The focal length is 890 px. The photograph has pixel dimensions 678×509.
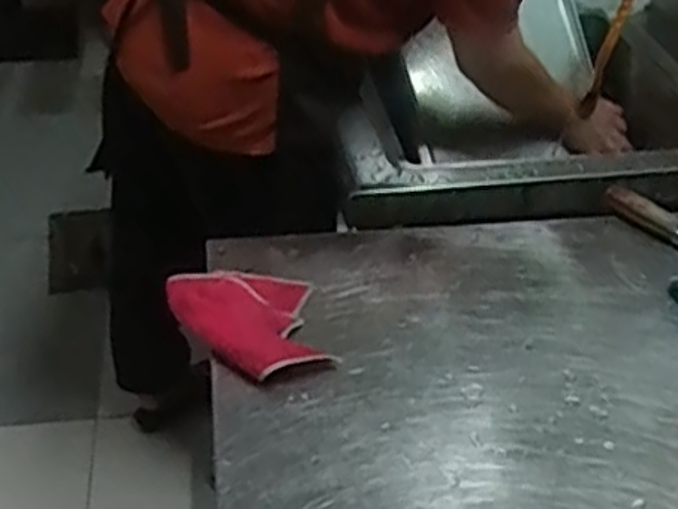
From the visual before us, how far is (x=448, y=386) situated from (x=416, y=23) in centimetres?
53.6

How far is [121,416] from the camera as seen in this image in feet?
5.717

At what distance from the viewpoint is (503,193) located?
1.046 metres

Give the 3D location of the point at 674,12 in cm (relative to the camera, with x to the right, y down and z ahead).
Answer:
(51.9, -37.4, 135.2)

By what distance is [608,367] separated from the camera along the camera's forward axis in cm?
80.2

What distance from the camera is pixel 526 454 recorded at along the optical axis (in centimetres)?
72.3

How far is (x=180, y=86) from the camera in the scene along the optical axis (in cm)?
114.9

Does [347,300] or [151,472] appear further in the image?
[151,472]

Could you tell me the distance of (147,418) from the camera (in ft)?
5.605

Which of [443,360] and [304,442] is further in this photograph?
[443,360]

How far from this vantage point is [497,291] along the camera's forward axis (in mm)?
881

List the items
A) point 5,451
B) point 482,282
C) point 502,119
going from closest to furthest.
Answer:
point 482,282
point 502,119
point 5,451

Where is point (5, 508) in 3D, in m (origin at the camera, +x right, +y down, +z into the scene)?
(-0.708, 0.539, 1.924)

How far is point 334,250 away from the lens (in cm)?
93.4

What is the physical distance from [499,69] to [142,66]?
1.551ft

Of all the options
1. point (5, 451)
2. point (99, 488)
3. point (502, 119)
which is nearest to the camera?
point (502, 119)

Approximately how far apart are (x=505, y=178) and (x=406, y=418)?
39.2 centimetres

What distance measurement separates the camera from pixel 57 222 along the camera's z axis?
7.250 ft

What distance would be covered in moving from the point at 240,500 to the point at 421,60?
0.895 meters

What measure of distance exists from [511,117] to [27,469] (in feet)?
4.054

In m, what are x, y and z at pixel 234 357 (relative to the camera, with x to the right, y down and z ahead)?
(-0.091, 0.089, 0.775)

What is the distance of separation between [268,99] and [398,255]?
308 mm

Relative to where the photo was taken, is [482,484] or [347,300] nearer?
[482,484]
